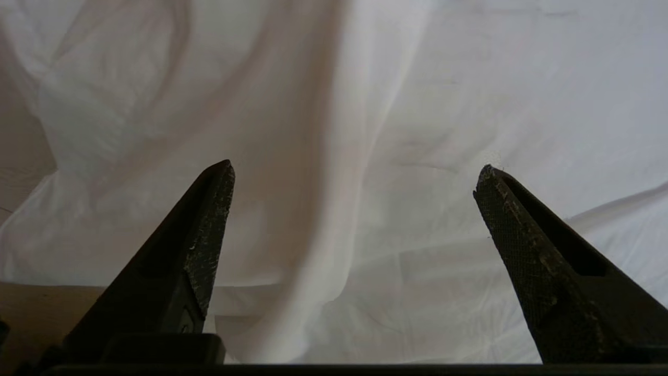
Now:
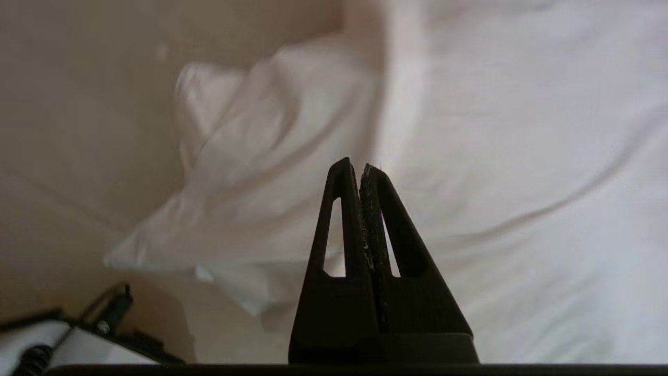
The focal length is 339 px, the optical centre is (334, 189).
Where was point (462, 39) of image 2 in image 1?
out of view
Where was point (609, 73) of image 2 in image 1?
out of view
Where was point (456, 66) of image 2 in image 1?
out of view
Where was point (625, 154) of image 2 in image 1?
out of view
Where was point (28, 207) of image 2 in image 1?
out of view
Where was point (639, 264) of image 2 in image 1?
out of view
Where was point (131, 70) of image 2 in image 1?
out of view
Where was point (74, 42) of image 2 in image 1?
out of view
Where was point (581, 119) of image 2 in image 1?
out of view
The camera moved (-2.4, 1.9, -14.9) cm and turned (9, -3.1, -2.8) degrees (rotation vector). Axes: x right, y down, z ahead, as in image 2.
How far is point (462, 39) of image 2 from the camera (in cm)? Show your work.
Match in image 1: out of view, so can't triangulate
Depth ≈ 34.2 cm
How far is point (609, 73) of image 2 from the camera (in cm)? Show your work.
Match in image 1: out of view, so can't triangulate
Depth ≈ 40.1 cm
